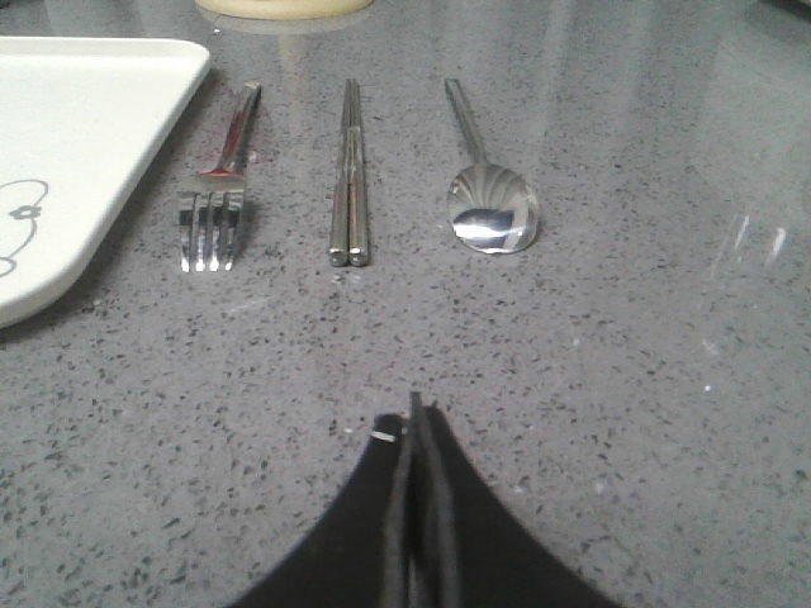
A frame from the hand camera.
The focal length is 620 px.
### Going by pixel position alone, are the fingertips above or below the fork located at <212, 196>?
below

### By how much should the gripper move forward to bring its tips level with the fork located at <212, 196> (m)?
0.139 metres

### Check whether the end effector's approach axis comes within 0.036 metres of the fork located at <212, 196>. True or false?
false

